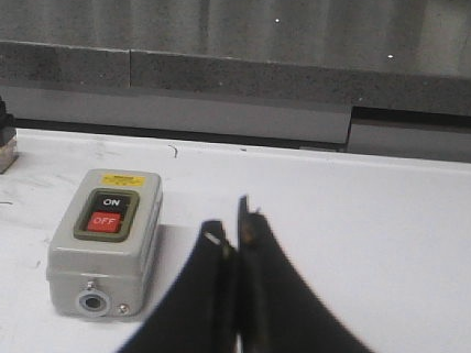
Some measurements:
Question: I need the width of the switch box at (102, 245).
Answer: 6.4 cm

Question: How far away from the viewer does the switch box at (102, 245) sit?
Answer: 32.3 cm

